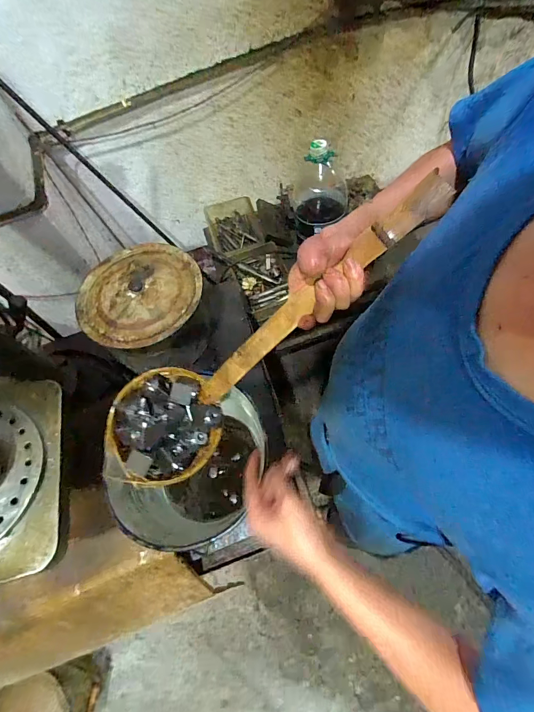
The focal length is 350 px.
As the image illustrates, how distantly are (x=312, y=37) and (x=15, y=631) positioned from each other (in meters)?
1.59

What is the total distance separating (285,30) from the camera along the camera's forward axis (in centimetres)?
94.5

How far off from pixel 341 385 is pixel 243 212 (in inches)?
42.35

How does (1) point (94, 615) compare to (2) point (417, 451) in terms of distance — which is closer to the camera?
(2) point (417, 451)

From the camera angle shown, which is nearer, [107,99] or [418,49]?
[107,99]

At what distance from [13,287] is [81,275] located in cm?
19.4

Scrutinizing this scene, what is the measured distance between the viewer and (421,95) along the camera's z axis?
4.102ft

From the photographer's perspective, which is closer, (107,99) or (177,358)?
(177,358)

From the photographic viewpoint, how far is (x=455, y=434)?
0.786ft

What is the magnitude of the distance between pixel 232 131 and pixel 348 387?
115.6 centimetres

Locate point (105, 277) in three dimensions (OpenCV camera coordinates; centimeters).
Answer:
(-34.5, -17.9, 75.4)

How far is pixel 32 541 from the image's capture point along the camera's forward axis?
486mm

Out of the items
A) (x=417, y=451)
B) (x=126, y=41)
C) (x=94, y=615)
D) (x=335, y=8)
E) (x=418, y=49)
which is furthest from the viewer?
(x=418, y=49)

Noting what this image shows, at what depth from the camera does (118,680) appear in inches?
47.37

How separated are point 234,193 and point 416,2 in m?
0.84

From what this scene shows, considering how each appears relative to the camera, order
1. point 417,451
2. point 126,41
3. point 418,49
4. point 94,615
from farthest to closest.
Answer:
1. point 418,49
2. point 126,41
3. point 94,615
4. point 417,451

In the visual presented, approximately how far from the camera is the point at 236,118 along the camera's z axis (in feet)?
3.72

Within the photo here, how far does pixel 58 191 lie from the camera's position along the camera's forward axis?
40.54 inches

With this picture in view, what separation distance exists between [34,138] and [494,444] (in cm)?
128.8

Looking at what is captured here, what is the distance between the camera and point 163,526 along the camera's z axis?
60.8 cm

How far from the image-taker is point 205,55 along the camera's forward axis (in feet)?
3.09

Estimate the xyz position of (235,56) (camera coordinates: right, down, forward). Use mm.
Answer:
(-90, -911, 973)

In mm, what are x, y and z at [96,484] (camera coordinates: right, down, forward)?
(-321, 235, 707)
